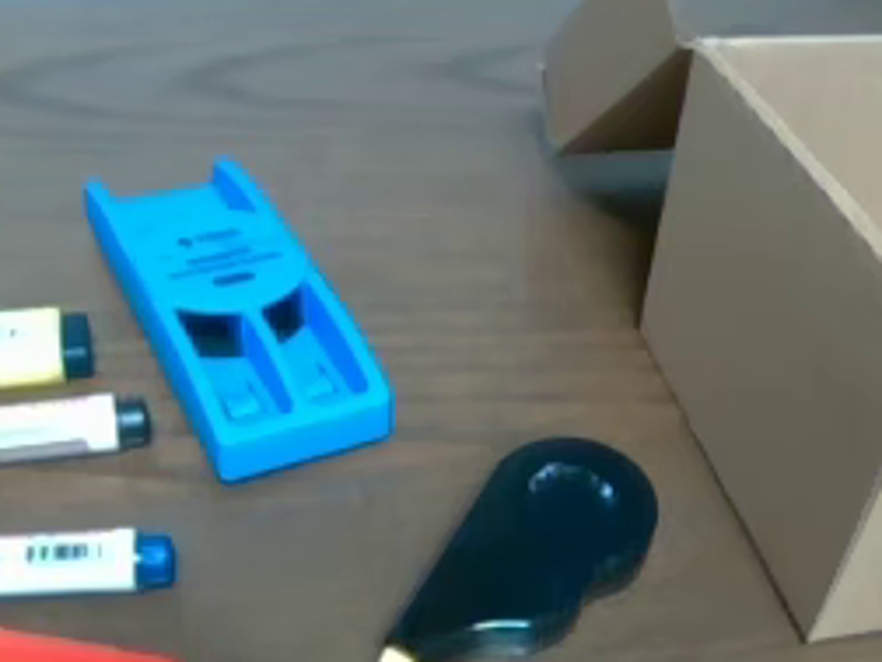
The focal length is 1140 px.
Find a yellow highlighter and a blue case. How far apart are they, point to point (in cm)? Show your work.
Yellow highlighter: pixel (26, 345), depth ≈ 33.3 cm
Blue case: pixel (253, 331), depth ≈ 33.0 cm
Offset in the image plane ≈ 6.7 cm
Depth offset = 33.3 − 33.0 = 0.3 cm
Total distance = √(offset in the image plane² + depth offset²) = √(6.7² + 0.3²) = 6.7 cm
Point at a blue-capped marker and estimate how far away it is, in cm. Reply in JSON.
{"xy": [120, 558], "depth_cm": 28.0}
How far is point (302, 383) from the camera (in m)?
0.34
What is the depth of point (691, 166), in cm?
32.2
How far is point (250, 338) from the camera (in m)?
0.33
